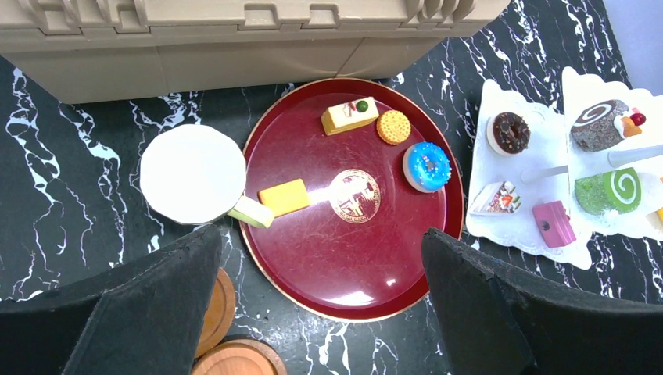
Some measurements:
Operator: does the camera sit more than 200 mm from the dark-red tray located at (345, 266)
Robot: Yep
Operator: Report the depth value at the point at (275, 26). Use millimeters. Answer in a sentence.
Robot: It's 250 mm away.
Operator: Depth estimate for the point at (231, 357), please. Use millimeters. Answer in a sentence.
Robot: It's 346 mm away.
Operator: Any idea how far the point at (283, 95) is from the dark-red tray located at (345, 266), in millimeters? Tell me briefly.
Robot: approx 229 mm
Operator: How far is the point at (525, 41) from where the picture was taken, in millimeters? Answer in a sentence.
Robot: The point at (525, 41) sits about 592 mm away.
